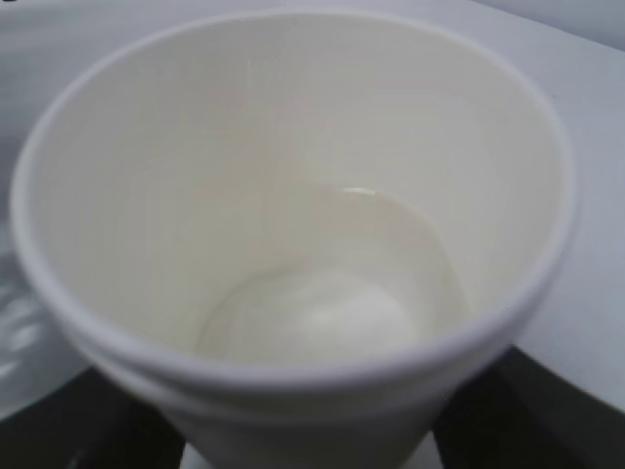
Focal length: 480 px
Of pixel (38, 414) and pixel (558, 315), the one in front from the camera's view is pixel (38, 414).
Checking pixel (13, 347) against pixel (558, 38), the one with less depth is pixel (13, 347).
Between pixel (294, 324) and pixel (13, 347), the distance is 3.6 inches.
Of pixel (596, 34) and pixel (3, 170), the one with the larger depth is pixel (596, 34).
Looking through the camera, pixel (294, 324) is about 5.7 inches away.
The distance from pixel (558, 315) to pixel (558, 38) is 11.0 inches.
